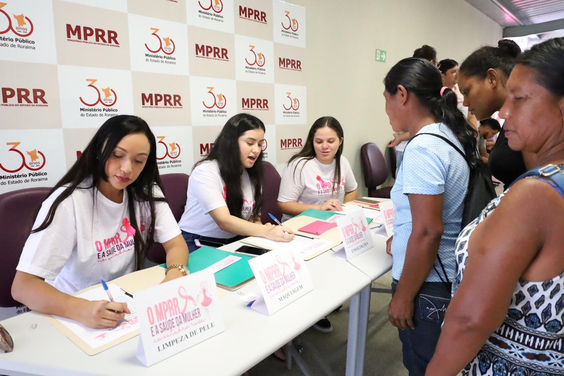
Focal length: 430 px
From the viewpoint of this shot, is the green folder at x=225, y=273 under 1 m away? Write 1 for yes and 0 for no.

0

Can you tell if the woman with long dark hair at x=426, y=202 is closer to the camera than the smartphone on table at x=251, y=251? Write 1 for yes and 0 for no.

1

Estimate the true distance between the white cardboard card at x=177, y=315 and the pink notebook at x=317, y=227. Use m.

1.06 m

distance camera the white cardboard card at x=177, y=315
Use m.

1.13 m

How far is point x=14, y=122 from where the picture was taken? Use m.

1.95 m

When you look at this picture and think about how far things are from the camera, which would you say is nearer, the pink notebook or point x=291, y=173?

The pink notebook

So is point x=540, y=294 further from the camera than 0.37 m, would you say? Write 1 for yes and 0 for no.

1

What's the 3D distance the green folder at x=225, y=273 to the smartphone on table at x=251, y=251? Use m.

0.23 m

